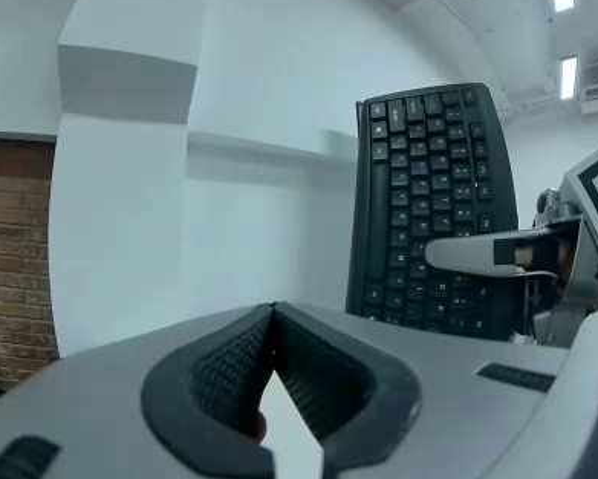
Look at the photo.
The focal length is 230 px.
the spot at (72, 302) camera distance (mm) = 526
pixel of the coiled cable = not in the image
